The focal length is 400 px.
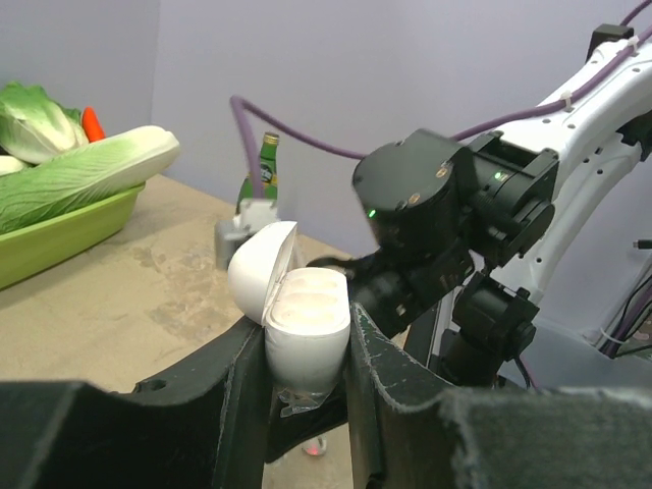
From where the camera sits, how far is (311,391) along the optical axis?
11.0 centimetres

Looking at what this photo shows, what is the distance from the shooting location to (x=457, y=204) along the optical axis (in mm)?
243

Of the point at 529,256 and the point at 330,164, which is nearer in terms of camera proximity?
the point at 529,256

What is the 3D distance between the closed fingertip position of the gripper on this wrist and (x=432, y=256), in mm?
120

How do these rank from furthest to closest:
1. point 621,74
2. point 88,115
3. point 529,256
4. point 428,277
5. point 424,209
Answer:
point 88,115
point 529,256
point 621,74
point 428,277
point 424,209

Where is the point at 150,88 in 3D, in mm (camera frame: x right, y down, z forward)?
(-400, -350, 864)

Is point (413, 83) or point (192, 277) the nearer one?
point (192, 277)

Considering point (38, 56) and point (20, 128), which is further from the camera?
point (38, 56)

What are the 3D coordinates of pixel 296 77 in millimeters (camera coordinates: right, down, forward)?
(-68, -326, 760)

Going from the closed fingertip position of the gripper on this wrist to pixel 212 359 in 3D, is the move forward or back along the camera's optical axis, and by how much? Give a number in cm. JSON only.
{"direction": "back", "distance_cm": 5.8}

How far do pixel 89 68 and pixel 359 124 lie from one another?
507 millimetres

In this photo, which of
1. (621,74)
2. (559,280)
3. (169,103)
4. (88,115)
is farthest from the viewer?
(169,103)

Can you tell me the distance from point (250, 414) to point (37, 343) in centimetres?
41.0

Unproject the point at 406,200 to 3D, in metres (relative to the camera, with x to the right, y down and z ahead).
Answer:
(0.039, -0.025, 0.209)

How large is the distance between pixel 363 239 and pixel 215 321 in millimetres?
397

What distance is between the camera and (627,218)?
646 mm

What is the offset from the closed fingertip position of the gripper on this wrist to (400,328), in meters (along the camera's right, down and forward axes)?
(0.055, 0.031, 0.124)

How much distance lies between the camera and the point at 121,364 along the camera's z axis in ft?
1.30

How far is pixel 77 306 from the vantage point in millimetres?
448

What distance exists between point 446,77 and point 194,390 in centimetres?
71.4

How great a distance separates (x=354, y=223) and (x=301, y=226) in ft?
0.39

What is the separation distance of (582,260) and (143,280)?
70.8 cm

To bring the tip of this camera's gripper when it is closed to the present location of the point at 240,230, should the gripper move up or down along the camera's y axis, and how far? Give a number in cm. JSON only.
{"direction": "up", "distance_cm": 3.4}

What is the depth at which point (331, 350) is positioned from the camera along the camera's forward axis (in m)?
0.11

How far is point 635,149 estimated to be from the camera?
15.56 inches

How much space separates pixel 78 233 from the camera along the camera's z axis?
500 mm

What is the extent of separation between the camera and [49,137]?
542mm
